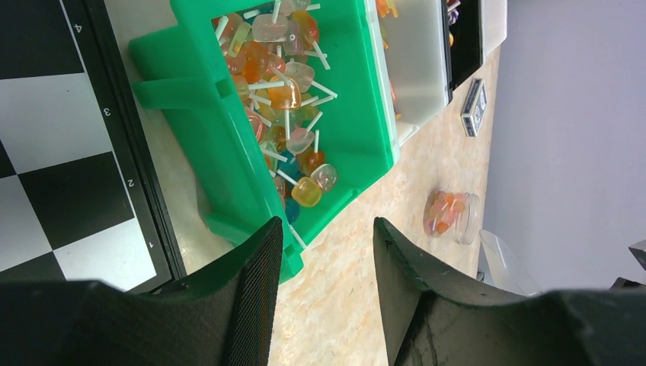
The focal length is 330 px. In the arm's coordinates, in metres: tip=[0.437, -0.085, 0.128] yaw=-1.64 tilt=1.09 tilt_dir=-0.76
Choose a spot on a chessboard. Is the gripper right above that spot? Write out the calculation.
Chessboard: at (86, 230)
Where the gripper would land: (234, 206)
Error right in the picture ≈ -0.070 m
Error up in the picture ≈ -0.003 m
Picture right, in the arm's axes = (cos(yaw), sin(yaw)) = (cos(-1.64), sin(-1.64)) = (-0.069, -0.998)
Picture up, in the arm's axes = (-sin(yaw), cos(yaw)) = (0.998, -0.069)
Move = error right * picture right + error up * picture up = -0.070 * (-0.069, -0.998) + (-0.003) * (0.998, -0.069) = (0.002, 0.070) m
New position = tip + move = (0.437, -0.085) + (0.002, 0.070) = (0.439, -0.015) m
Length of the move = sqrt(0.002^2 + 0.070^2) = 0.070 m
Lined up (within 0.02 m)? 0.070 >= 0.02, so no
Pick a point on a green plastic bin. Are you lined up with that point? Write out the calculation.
Green plastic bin: at (187, 88)
Where the gripper would land: (234, 206)
Error right in the picture ≈ -0.040 m
Error up in the picture ≈ 0.060 m
Picture right, in the arm's axes = (cos(yaw), sin(yaw)) = (cos(-1.64), sin(-1.64)) = (-0.069, -0.998)
Picture up, in the arm's axes = (-sin(yaw), cos(yaw)) = (0.998, -0.069)
Move = error right * picture right + error up * picture up = -0.040 * (-0.069, -0.998) + 0.060 * (0.998, -0.069) = (0.063, 0.036) m
New position = tip + move = (0.437, -0.085) + (0.063, 0.036) = (0.500, -0.049) m
Length of the move = sqrt(0.063^2 + 0.036^2) = 0.073 m
Lined up (within 0.02 m)? 0.073 >= 0.02, so no
